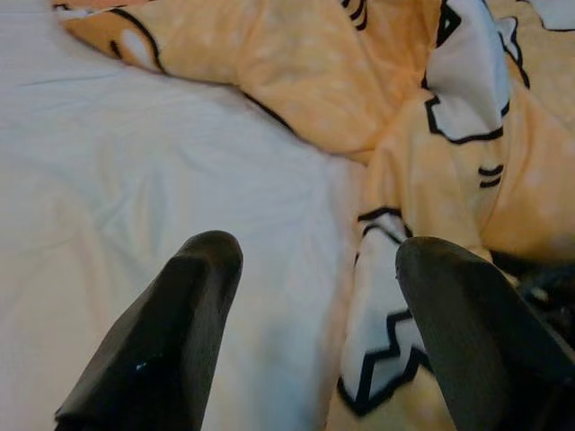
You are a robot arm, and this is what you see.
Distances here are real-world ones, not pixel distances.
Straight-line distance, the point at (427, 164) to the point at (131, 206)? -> About 0.211 m apart.
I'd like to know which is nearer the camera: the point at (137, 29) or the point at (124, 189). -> The point at (124, 189), I think.
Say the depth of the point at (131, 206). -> The depth is 0.252 m.
